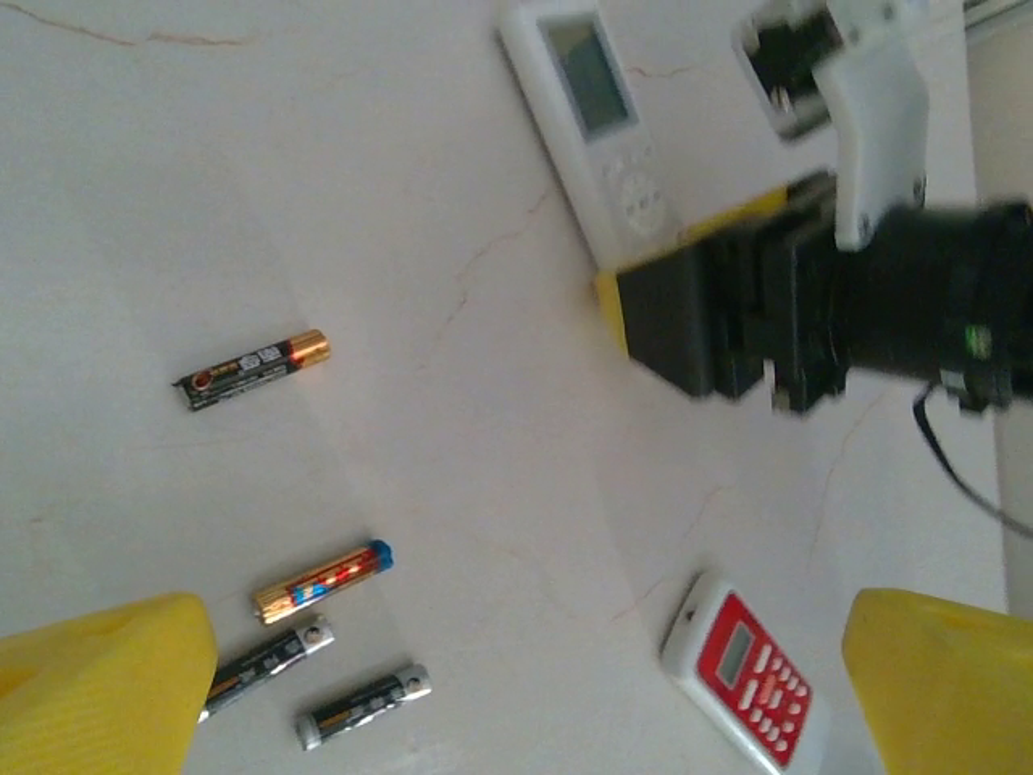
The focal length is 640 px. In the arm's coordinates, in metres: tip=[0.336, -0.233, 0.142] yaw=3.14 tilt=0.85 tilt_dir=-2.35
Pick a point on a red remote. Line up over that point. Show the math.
Red remote: at (751, 680)
Where the gripper would land: (272, 545)
Error right in the image ≈ 0.216 m
Error up in the image ≈ -0.079 m
Image right, in the arm's axes = (cos(yaw), sin(yaw)) = (cos(3.14), sin(3.14)) = (-1.000, 0.002)
Image up, in the arm's axes = (-sin(yaw), cos(yaw)) = (-0.002, -1.000)
Move = error right × image right + error up × image up = 0.216 × (-1.000, 0.002) + (-0.079) × (-0.002, -1.000) = (-0.216, 0.079) m
New position = tip + move = (0.336, -0.233) + (-0.216, 0.079) = (0.120, -0.154) m
Distance to move = √((-0.216)² + 0.079²) = 0.230 m
Lined up before moving (within 0.02 m)? 0.230 ≥ 0.02, so no
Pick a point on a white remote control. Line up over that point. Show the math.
White remote control: at (596, 121)
Where the gripper would land: (272, 545)
Error right in the image ≈ 0.124 m
Error up in the image ≈ 0.168 m
Image right, in the arm's axes = (cos(yaw), sin(yaw)) = (cos(3.14), sin(3.14)) = (-1.000, 0.002)
Image up, in the arm's axes = (-sin(yaw), cos(yaw)) = (-0.002, -1.000)
Move = error right × image right + error up × image up = 0.124 × (-1.000, 0.002) + 0.168 × (-0.002, -1.000) = (-0.124, -0.168) m
New position = tip + move = (0.336, -0.233) + (-0.124, -0.168) = (0.212, -0.401) m
Distance to move = √((-0.124)² + (-0.168)²) = 0.209 m
Lined up before moving (within 0.02 m)? 0.209 ≥ 0.02, so no
